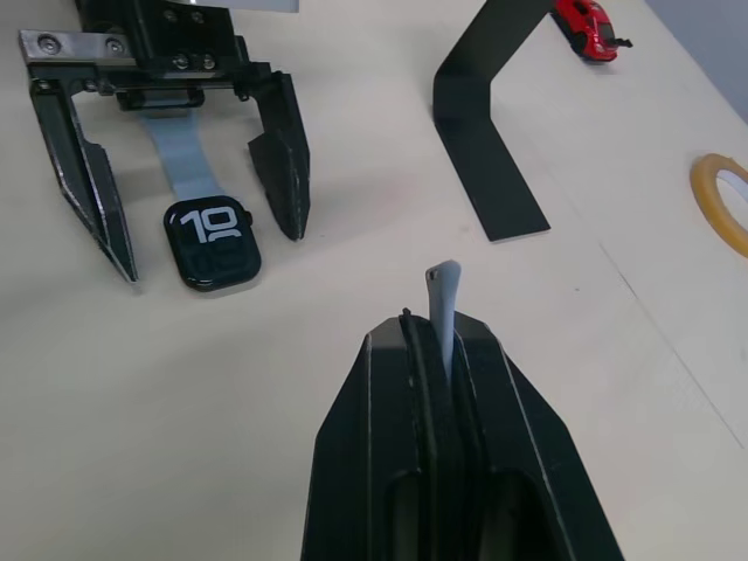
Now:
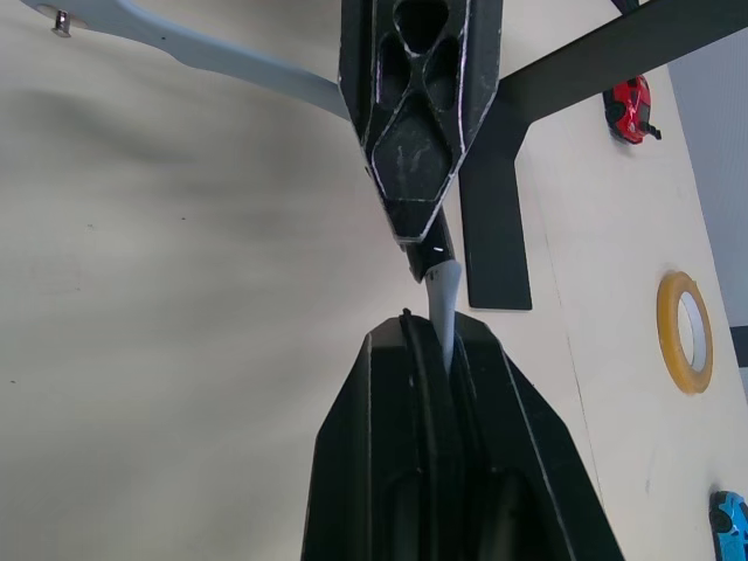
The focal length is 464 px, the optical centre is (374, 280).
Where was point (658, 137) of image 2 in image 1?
[629, 45]
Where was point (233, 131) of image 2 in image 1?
[256, 172]
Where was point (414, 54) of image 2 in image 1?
moved
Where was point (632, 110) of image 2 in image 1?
[594, 33]
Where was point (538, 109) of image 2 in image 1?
[489, 67]
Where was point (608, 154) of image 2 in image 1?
[585, 79]
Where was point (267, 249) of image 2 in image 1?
[307, 242]
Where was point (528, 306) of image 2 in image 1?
[547, 227]
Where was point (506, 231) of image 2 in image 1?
[502, 174]
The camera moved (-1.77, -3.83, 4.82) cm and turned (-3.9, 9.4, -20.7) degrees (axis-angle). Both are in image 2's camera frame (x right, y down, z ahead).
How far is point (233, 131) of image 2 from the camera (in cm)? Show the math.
In image 1: (256, 172)
Lens distortion: small
With the camera's turn undone = (256, 172) rotated by (3.9, -9.4, 20.7) degrees = (225, 81)
Shift in y = 81 − 131 = -50 px
Pixels from centre = 81 − 280 = -199 px
Depth = (focal length × move down − pixels from centre × move ahead) ÷ shift = (464 × (-3.83) − (-199) × 4.82) ÷ (-50) = (-1777.12 − (-959.18)) ÷ (-50) = -817.94 ÷ (-50) = 16.4 cm
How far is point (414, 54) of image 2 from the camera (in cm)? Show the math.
In image 1: it moved, so can't triangulate
Depth by eye ≈ 7.2 cm
